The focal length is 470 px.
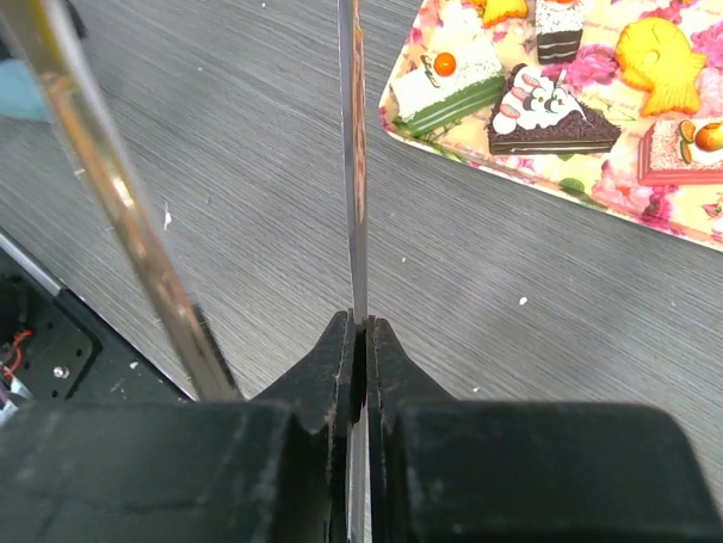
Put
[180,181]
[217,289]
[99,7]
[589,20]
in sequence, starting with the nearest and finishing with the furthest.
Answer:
[589,20], [217,289], [180,181], [99,7]

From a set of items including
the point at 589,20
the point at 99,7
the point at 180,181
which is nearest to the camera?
the point at 589,20

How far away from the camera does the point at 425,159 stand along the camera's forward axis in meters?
0.32

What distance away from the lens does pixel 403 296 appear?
0.31 m

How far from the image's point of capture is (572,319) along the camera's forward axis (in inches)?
10.81

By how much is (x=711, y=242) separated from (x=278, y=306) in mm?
266

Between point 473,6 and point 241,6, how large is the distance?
0.618 ft

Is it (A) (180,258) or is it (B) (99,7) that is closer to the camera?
(A) (180,258)

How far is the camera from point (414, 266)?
0.31 m

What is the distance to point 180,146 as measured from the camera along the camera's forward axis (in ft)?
1.25

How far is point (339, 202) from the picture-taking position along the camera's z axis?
331 millimetres

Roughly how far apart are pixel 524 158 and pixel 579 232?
0.06 metres

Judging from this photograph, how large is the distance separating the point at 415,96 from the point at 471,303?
0.13 metres

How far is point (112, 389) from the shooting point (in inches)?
14.58

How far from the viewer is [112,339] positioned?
376 millimetres

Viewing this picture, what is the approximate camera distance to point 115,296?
1.255ft

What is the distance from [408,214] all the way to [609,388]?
161 millimetres

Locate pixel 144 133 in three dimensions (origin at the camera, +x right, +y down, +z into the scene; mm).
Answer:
(-182, -116, 393)

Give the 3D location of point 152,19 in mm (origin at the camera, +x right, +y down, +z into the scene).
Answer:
(-182, -219, 407)

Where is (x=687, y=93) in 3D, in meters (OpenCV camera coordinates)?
(0.182, -0.099, 0.255)

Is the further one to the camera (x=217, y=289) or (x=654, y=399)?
(x=217, y=289)

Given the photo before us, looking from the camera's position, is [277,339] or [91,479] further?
[277,339]

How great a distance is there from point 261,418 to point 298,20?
382 mm
